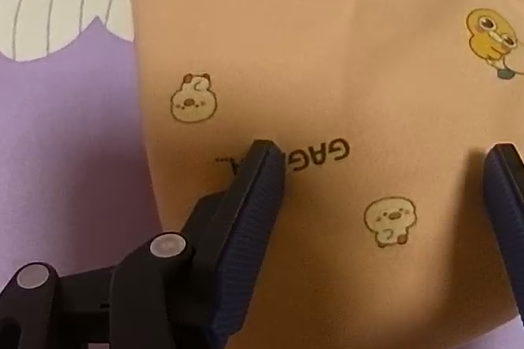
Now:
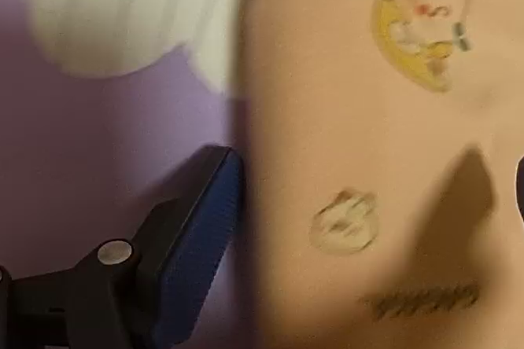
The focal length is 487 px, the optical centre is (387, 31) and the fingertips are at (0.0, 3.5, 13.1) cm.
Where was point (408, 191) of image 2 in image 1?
[250, 62]
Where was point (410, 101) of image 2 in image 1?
out of view
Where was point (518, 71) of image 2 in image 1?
out of view
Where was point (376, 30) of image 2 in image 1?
out of view
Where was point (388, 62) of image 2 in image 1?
out of view
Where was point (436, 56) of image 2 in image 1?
out of view
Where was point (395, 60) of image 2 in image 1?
out of view
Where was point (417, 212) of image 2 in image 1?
[266, 76]
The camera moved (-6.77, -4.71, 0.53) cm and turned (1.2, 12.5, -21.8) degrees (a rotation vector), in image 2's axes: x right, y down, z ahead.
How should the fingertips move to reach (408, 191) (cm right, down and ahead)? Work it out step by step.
In image 1: (250, 62)
Lens distortion: small
Corrected for the turn = (250, 62) rotated by (-1.2, -12.5, 21.8) degrees = (124, -4)
Parallax in x = 124 - 408 = -284 px
Pixels from centre = 124 - 387 = -263 px
Depth = (focal length · move right - pixels from centre · move ahead) / parallax = (487 · (-6.77) - (-263) · 0.53) / (-284) = (-3296.99 - (-139.39)) / (-284) = -3157.6 / (-284) = 11.1 cm
Right of the camera ≈ 0.5 cm
Down from the camera ≈ 3.8 cm
From the fingertips = (right, down, depth) - fingertips = (0.5, 3.8, 11.1) - (0.0, 3.5, 13.1) = (0.5, 0.3, -2.0) cm
Between the fingers? yes
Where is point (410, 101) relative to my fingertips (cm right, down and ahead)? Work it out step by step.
In image 1: out of view, so can't triangulate
Depth by eye ≈ 12.4 cm
Right of the camera = (x - centre x) · depth / focal length = (410 - 387) · 12.4 / 487 = 0.6 cm
Down from the camera = (y - centre y) · depth / focal length = (101 - 31) · 12.4 / 487 = 1.8 cm
From the fingertips = (right, down, depth) - fingertips = (0.6, 1.8, 12.4) - (0.0, 3.5, 13.1) = (0.6, -1.7, -0.7) cm
Between the fingers? no
